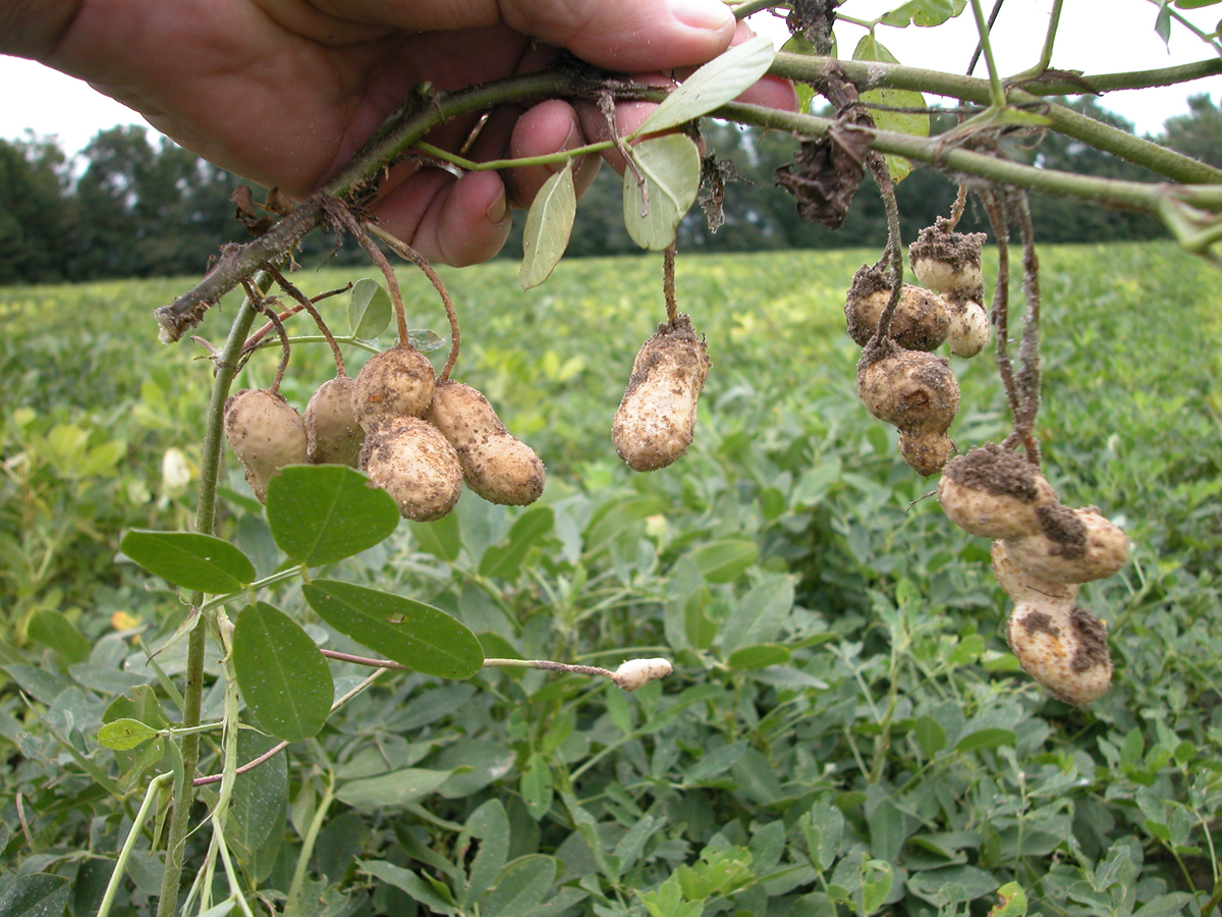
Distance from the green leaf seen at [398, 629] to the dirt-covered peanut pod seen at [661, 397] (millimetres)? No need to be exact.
79 millimetres
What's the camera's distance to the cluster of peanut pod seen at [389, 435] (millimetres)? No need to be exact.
227 millimetres
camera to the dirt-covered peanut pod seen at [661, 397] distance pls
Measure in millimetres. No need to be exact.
237 millimetres
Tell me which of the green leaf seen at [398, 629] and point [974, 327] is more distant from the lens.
point [974, 327]
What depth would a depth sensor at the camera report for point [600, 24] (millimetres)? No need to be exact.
294 millimetres
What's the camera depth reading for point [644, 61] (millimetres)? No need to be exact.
298 millimetres
